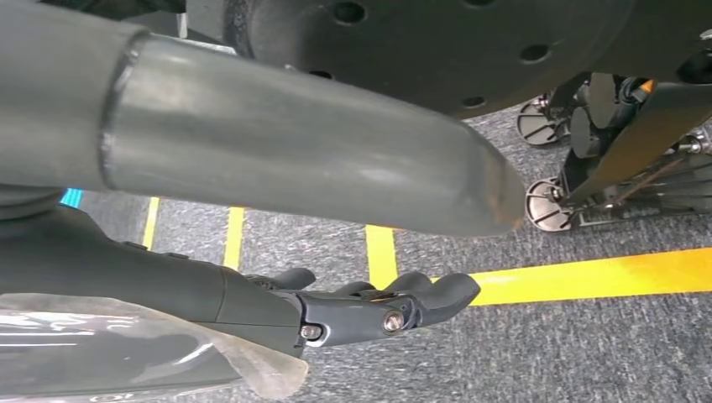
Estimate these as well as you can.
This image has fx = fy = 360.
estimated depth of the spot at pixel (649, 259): 12.9 inches
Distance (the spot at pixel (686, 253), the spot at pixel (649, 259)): 1.0 inches
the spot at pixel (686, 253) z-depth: 12.4 inches
